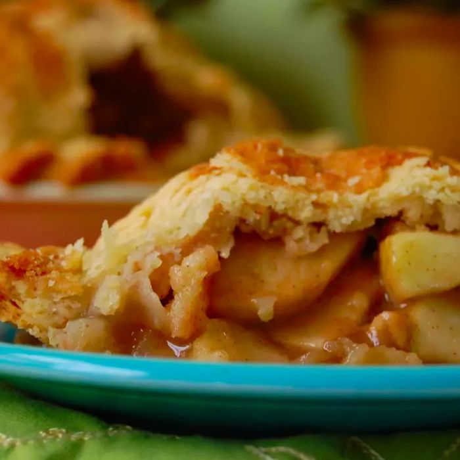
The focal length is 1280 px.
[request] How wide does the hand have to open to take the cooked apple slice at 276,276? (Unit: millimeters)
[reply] ~22 millimeters
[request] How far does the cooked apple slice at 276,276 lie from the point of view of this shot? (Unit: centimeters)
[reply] ~34.1 centimeters
